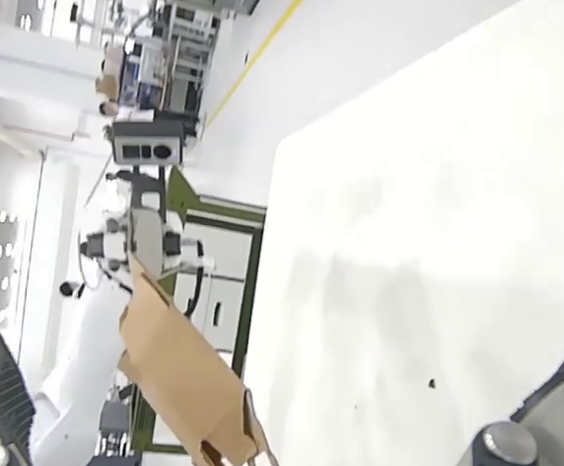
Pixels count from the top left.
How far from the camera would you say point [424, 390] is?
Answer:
37.7 cm
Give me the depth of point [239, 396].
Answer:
31.8 cm
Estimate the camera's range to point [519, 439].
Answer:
7.2 cm
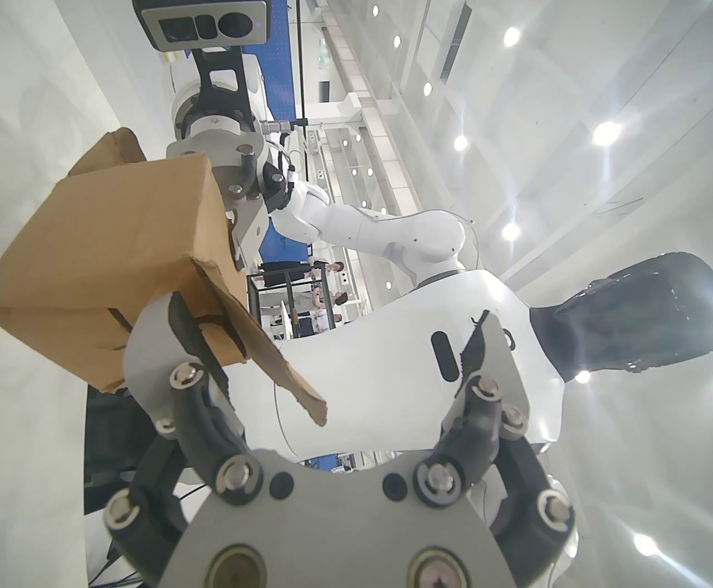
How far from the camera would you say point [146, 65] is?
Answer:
179.8 cm
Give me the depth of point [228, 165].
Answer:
17.1 cm
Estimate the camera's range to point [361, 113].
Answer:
578.1 cm
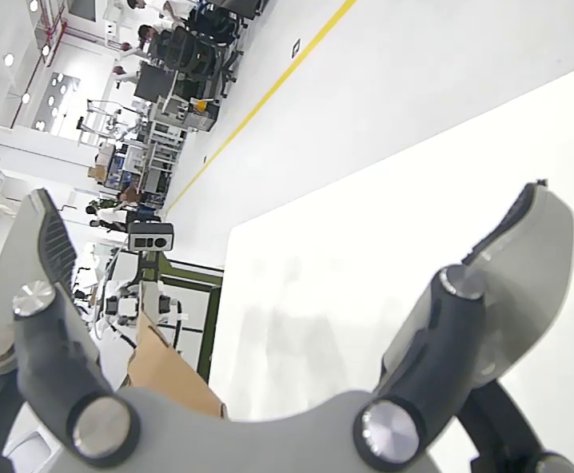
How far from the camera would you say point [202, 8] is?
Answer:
320.9 cm
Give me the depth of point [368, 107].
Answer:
154.8 cm
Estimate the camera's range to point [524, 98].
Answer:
31.4 cm
